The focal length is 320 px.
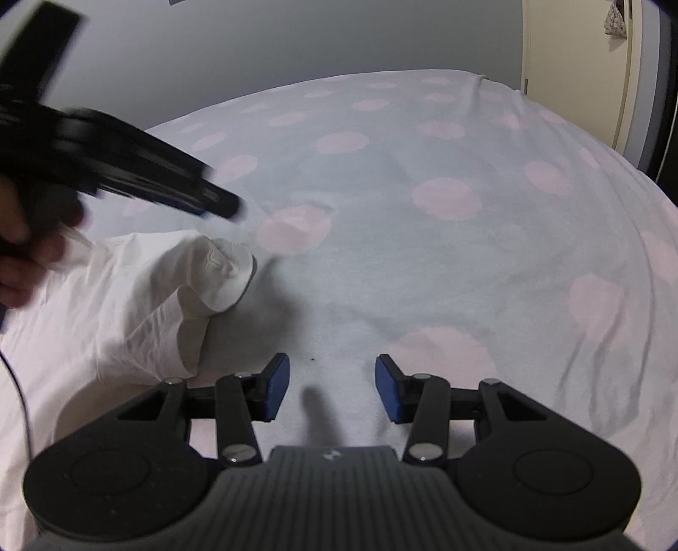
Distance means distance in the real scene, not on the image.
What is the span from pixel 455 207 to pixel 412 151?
0.424 feet

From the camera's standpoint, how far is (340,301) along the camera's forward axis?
22.4cm

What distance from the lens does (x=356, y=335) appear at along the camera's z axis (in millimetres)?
204

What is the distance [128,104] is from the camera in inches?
49.27

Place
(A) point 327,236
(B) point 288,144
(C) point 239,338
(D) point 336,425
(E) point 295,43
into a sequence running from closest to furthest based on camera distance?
(D) point 336,425 → (C) point 239,338 → (A) point 327,236 → (B) point 288,144 → (E) point 295,43

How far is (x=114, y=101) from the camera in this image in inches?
47.61

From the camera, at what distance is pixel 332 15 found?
1.166 meters

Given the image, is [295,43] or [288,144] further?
[295,43]

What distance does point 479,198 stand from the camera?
0.933 feet

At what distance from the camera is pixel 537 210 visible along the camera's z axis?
261 millimetres

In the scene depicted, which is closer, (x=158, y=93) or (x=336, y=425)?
(x=336, y=425)

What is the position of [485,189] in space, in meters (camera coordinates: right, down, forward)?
(0.153, -0.100, 0.294)

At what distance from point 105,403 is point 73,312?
0.130m

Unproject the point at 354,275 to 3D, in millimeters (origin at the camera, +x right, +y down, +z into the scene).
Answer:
(11, -7, 239)

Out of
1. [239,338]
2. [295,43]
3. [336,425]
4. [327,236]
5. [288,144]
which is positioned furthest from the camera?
[295,43]

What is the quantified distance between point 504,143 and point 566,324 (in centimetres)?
30.4

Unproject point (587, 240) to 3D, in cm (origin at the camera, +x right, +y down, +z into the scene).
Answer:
(23.2, -4.0, 22.6)

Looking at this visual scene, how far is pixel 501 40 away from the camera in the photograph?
1301 millimetres

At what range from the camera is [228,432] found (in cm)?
6.3

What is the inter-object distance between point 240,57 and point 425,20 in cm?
101.8

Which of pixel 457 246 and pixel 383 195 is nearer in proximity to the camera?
pixel 457 246

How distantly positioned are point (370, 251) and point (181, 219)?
226mm

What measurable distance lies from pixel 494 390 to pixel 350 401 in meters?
0.106
